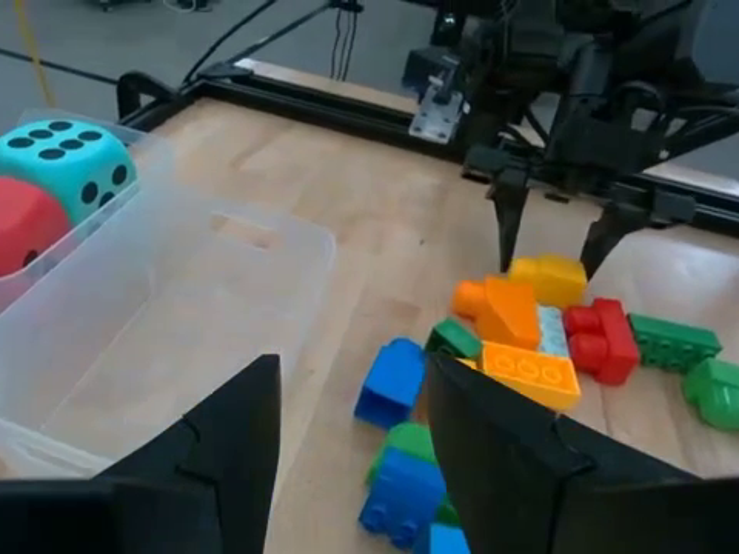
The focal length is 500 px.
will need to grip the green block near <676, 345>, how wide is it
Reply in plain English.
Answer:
3.6 cm wide.
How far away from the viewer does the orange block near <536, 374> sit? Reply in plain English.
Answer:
About 33.3 cm.
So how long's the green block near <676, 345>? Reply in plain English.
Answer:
close to 5.6 cm
